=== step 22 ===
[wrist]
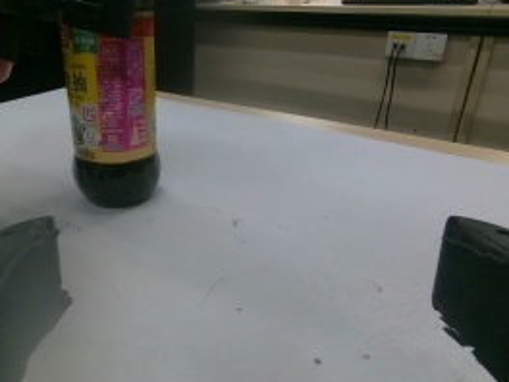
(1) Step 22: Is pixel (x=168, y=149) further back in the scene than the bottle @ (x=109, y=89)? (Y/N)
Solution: Y.
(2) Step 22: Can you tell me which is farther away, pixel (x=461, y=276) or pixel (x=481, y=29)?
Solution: Pixel (x=481, y=29).
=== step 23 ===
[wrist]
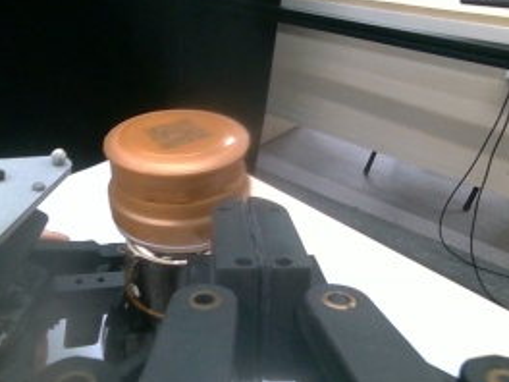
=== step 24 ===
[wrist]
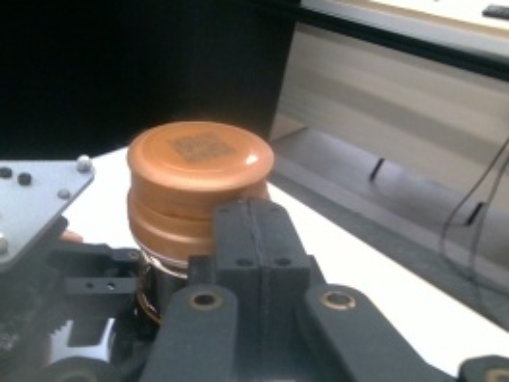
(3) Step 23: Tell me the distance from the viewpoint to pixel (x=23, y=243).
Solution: 13cm.
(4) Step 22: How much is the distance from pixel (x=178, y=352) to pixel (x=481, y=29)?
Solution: 108cm.
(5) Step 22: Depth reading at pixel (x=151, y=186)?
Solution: 31cm.
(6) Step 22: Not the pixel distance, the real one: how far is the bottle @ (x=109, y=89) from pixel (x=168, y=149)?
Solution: 16cm.
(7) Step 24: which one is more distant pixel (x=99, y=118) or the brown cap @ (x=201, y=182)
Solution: Pixel (x=99, y=118).
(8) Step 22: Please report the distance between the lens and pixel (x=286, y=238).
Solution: 28cm.
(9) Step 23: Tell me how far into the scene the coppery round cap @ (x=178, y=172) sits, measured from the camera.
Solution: 12cm.
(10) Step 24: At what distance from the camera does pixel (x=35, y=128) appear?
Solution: 99cm.
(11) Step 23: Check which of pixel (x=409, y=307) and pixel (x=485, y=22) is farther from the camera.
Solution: Pixel (x=485, y=22).
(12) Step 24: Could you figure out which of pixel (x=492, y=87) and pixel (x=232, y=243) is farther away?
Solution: Pixel (x=492, y=87).
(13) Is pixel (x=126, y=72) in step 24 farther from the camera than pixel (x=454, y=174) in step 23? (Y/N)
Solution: N.
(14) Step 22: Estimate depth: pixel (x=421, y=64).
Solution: 144cm.
